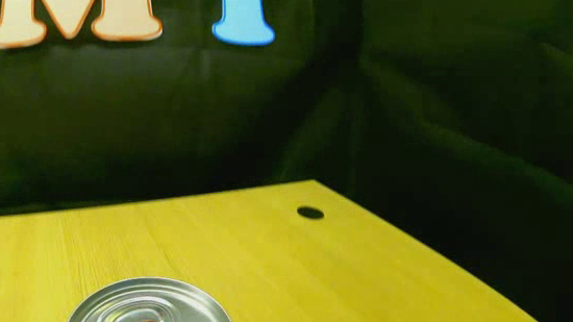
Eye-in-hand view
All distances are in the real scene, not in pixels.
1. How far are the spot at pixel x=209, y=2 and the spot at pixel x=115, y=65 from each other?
The vector from the spot at pixel x=209, y=2 to the spot at pixel x=115, y=65 has a length of 9.8 inches.
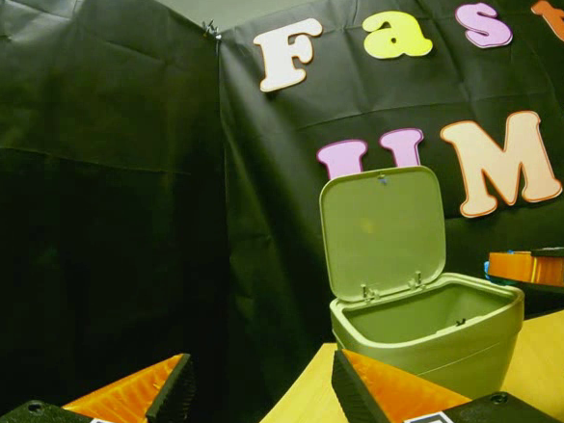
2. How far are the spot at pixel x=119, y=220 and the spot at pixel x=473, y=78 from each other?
The vector from the spot at pixel x=119, y=220 to the spot at pixel x=473, y=78 has a length of 41.6 inches.
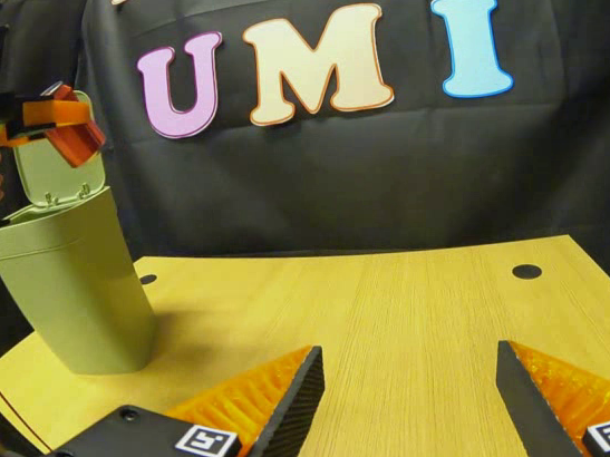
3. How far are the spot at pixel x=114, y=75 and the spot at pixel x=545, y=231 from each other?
The vector from the spot at pixel x=114, y=75 to the spot at pixel x=545, y=231 has a length of 54.1 inches.
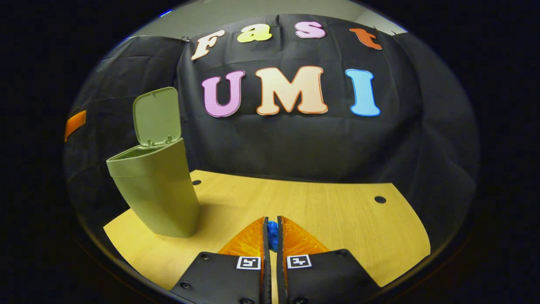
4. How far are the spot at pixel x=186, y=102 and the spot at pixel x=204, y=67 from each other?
The vector from the spot at pixel x=186, y=102 to the spot at pixel x=204, y=67 has a length of 12.1 inches.
